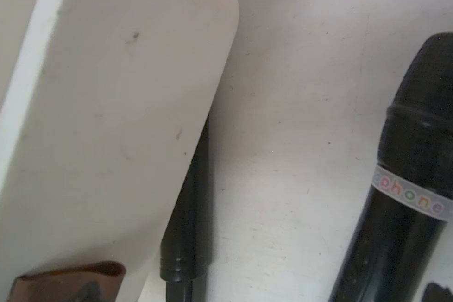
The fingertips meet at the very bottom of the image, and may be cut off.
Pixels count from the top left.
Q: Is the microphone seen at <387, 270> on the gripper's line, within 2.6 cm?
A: no
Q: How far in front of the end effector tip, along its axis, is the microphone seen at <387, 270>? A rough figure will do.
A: 3 cm
